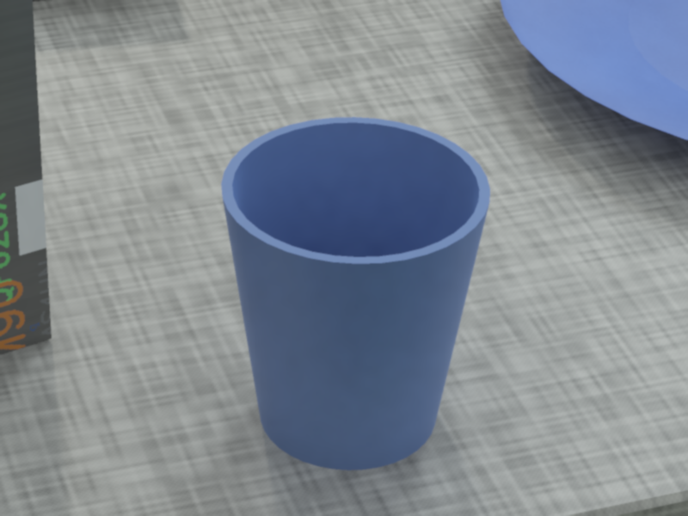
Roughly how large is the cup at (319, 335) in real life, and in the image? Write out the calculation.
Real span ≈ 9.8 cm
Opposite edges: (290, 455), (373, 119)
Span in pixels = √((373 - 290)² + (455 - 119)²) = 346 px
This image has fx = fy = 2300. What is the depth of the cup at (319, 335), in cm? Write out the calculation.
Distance = focal length × real span / span in pixels = 2300 × 9.8 / 346 = 65.1 cm
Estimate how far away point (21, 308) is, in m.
0.683
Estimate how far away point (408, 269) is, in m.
0.601
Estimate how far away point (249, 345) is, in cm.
64.4
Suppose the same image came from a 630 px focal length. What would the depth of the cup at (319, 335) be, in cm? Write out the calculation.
Distance = focal length × real span / span in pixels = 630 × 9.8 / 346 = 17.8 cm
